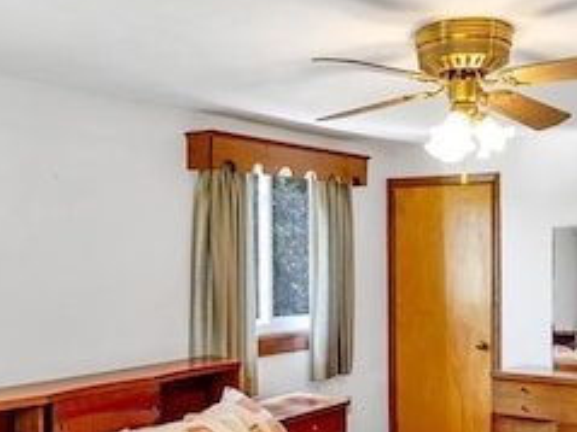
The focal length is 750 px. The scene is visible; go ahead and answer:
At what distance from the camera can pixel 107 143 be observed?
12.3 ft

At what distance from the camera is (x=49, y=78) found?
134 inches

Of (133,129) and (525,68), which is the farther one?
(133,129)

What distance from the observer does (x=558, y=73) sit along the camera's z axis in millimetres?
2170

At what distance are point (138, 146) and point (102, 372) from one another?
44.2 inches

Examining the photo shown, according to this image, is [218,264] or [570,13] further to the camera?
[218,264]

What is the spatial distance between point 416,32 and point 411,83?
0.78 m

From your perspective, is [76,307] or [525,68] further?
[76,307]

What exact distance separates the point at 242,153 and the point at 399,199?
5.33 feet

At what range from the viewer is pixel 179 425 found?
311 cm

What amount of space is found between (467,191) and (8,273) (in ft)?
9.80

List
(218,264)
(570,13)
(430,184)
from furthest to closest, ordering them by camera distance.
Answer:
(430,184) → (218,264) → (570,13)

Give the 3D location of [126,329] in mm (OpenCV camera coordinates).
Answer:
(-779, 565, 3790)

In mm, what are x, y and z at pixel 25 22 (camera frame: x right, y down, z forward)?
(-827, -611, 2551)

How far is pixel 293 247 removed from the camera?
482 centimetres

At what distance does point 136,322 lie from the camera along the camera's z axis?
12.6 ft

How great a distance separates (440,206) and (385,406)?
1.50 m

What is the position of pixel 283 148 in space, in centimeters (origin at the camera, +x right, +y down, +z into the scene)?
(-1, -38, 442)

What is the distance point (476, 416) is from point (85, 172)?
3013mm

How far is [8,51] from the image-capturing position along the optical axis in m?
2.94

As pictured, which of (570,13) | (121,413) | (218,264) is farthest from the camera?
(218,264)

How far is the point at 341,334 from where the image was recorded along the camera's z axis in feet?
16.1

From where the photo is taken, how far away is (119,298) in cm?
377
